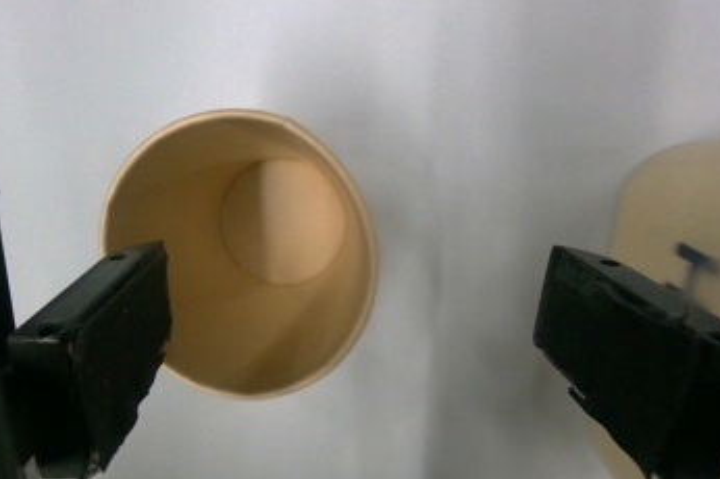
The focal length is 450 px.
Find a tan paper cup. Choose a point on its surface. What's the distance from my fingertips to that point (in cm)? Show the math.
Where the fingertips would meet: pixel (343, 271), depth ≈ 11.2 cm
Tan paper cup: pixel (232, 188), depth ≈ 19.0 cm
Forward = object depth - fingertip depth = 19.0 - 11.2 = 7.8 cm
Right of the fingertips ≈ -4.0 cm
Down from the fingertips ≈ -3.0 cm
Total distance = √(forward² + right² + down²) = √(7.8² + (-4.0)² + (-3.0)²) = 9.3 cm
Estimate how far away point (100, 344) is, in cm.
6.7
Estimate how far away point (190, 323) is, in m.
0.143
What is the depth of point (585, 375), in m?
0.080
